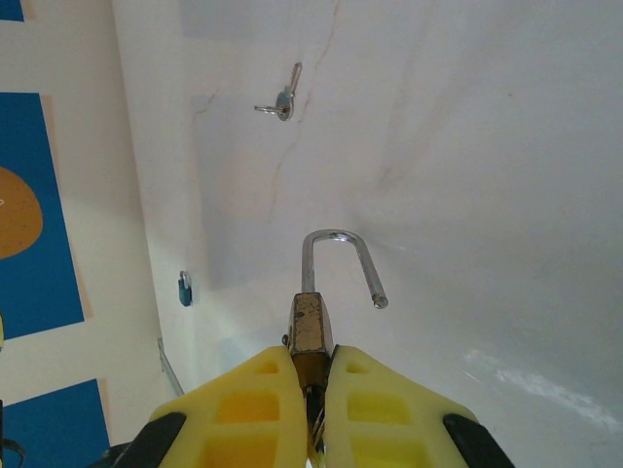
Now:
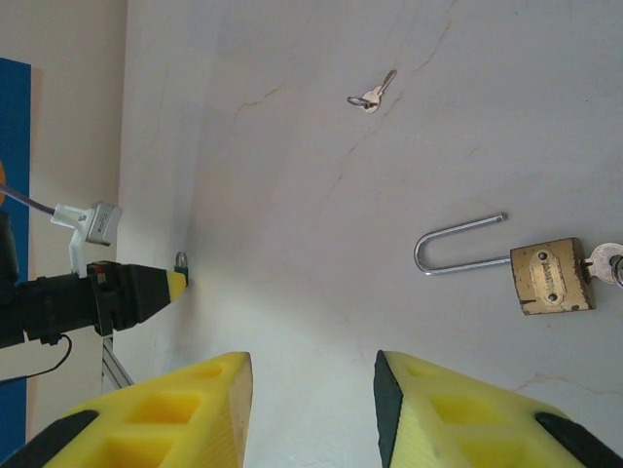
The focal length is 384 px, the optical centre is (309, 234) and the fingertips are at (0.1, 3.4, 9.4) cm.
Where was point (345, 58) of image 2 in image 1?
[257, 52]
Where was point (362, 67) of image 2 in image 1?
[272, 62]
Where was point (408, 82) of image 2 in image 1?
[313, 78]
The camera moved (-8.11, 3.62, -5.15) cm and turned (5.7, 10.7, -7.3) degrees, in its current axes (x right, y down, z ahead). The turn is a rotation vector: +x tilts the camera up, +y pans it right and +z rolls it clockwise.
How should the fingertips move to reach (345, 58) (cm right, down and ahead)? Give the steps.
Same point in image 1: (257, 52)
Lens distortion: small
With the camera's turn undone = (257, 52) rotated by (-5.7, -10.7, 7.3) degrees = (207, 81)
Parallax in x = 207 - 345 = -138 px
Pixels from centre = 207 - 309 = -102 px
Depth = (focal length · move right - pixels from centre · move ahead) / parallax = (384 · (-8.11) - (-102) · (-5.15)) / (-138) = (-3114.24 - 525.3) / (-138) = -3639.54 / (-138) = 26.4 cm
Right of the camera = (x - centre x) · depth / focal length = (345 - 309) · 26.4 / 384 = 2.5 cm
Down from the camera = (y - centre y) · depth / focal length = (58 - 234) · 26.4 / 384 = -12.1 cm
From the fingertips = (right, down, depth) - fingertips = (2.5, -12.1, 26.4) - (0.1, 3.4, 9.4) = (2.4, -15.5, 17.0) cm
Between the fingers? no
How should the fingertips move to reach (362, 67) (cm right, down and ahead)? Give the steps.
Same point in image 1: (272, 62)
Lens distortion: small
With the camera's turn undone = (272, 62) rotated by (-5.7, -10.7, 7.3) degrees = (221, 94)
Parallax in x = 221 - 362 = -141 px
Pixels from centre = 221 - 309 = -88 px
Depth = (focal length · move right - pixels from centre · move ahead) / parallax = (384 · (-8.11) - (-88) · (-5.15)) / (-141) = (-3114.24 - 453.2) / (-141) = -3567.44 / (-141) = 25.3 cm
Right of the camera = (x - centre x) · depth / focal length = (362 - 309) · 25.3 / 384 = 3.5 cm
Down from the camera = (y - centre y) · depth / focal length = (67 - 234) · 25.3 / 384 = -11.0 cm
From the fingertips = (right, down, depth) - fingertips = (3.5, -11.0, 25.3) - (0.1, 3.4, 9.4) = (3.4, -14.4, 15.9) cm
Between the fingers? no
